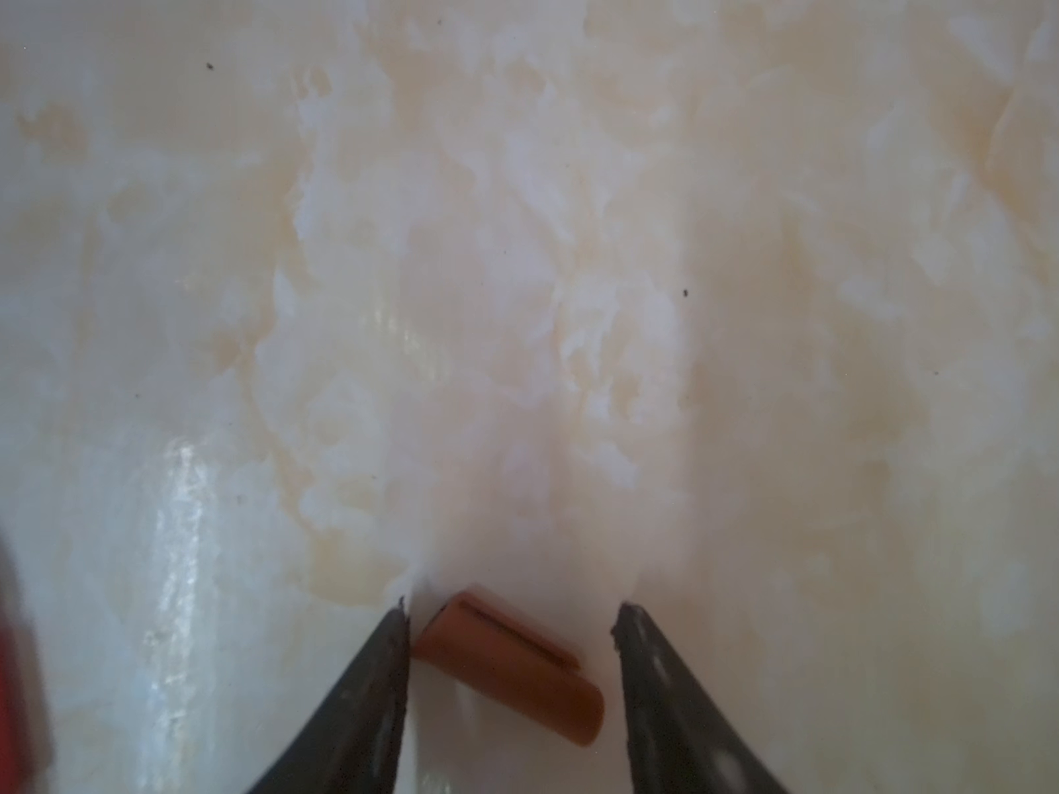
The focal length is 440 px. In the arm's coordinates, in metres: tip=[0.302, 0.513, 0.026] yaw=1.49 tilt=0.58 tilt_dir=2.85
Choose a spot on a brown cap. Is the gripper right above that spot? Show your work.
Brown cap: at (507, 677)
Where the gripper would land: (505, 623)
Gap right in the image ≈ 0.001 m
Gap up in the image ≈ -0.009 m
Image right, in the arm's axes = (cos(yaw), sin(yaw)) = (cos(1.49), sin(1.49)) = (0.081, 0.997)
Image up, in the arm's axes = (-sin(yaw), cos(yaw)) = (-0.997, 0.081)
Move = gap right × image right + gap up × image up = 0.001 × (0.081, 0.997) + (-0.009) × (-0.997, 0.081) = (0.009, 0.000) m
Goal = tip + move = (0.302, 0.513) + (0.009, 0.000) = (0.311, 0.513) m
Length of the move = √(0.009² + 0.000²) = 0.009 m
Lined up (within 0.02 m)? 0.009 < 0.02, so yes
